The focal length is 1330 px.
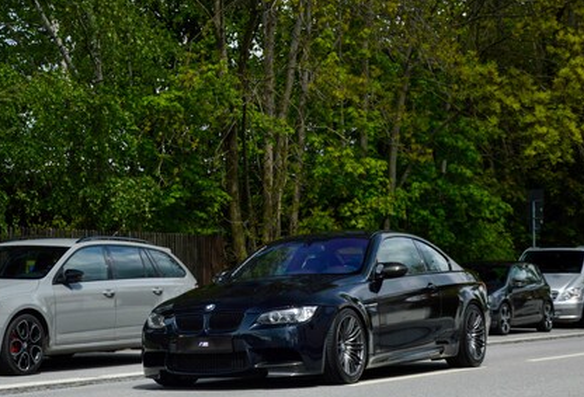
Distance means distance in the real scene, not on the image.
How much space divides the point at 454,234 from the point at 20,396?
73.6 ft

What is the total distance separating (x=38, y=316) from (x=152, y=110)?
41.5 feet

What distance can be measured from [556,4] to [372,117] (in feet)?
16.5

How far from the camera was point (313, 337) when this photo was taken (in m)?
12.6

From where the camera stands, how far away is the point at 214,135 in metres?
29.6

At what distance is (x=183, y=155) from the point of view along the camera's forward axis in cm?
3042

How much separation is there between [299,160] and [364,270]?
15999mm

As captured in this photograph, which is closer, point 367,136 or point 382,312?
point 382,312

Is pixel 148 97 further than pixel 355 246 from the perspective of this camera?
Yes

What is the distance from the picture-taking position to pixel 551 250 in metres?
33.0

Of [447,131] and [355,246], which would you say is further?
[447,131]

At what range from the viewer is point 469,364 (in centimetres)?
1586

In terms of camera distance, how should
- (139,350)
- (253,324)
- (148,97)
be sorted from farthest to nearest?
(148,97) > (139,350) > (253,324)

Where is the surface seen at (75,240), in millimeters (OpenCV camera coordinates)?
(-2783, 540, 17034)

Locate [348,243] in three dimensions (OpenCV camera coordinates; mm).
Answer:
(613, 485, 14362)

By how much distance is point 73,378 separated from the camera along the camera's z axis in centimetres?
1477

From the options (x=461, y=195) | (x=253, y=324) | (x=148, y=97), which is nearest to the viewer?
(x=253, y=324)

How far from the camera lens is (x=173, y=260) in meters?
18.4

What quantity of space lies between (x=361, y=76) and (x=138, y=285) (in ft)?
48.7

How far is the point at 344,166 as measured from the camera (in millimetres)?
29668

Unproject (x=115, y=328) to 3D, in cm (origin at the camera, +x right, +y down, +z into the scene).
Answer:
(-223, 165, 1678)

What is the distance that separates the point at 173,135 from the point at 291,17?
155 inches

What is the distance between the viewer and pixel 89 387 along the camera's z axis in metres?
13.7
